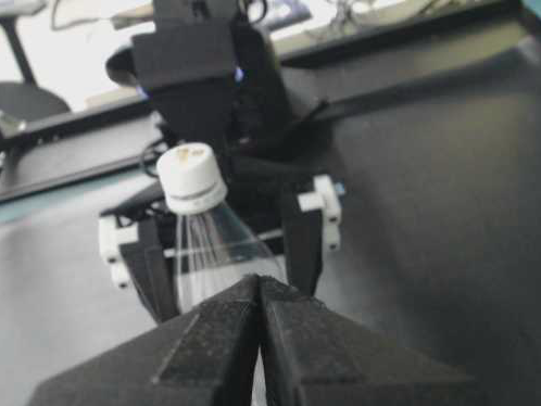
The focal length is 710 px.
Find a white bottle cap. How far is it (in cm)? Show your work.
Position in the image: (190, 178)
Edges: (180, 145), (201, 210)
Apparent size = sqrt((201 - 180)^2 + (210 - 145)^2) = 68 px
Real size ≈ 3.6 cm
Depth = focal length * real size / apparent size = 710 * 3.6 / 68 = 37.6 cm
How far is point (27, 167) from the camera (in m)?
0.947
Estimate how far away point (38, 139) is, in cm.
100.7
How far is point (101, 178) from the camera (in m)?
0.831
